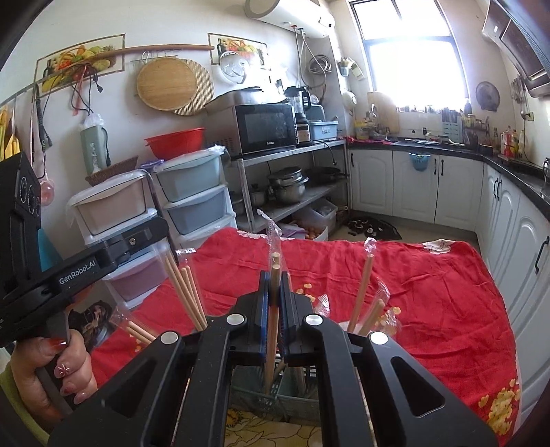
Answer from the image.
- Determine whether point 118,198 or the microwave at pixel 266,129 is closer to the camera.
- point 118,198
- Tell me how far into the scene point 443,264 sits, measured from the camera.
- 354 mm
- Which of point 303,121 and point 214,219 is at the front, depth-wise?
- point 214,219
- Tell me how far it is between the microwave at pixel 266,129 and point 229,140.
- 205 mm
